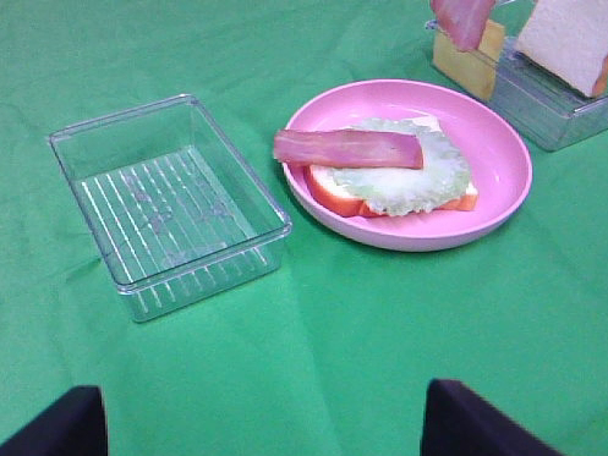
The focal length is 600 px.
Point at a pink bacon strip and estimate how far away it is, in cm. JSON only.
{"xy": [346, 147], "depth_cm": 50.9}
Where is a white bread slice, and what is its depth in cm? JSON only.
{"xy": [575, 37], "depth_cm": 60.5}
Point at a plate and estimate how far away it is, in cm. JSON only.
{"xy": [497, 153], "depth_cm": 53.8}
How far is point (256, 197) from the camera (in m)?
0.472
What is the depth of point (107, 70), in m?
0.653
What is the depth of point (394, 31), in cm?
70.7
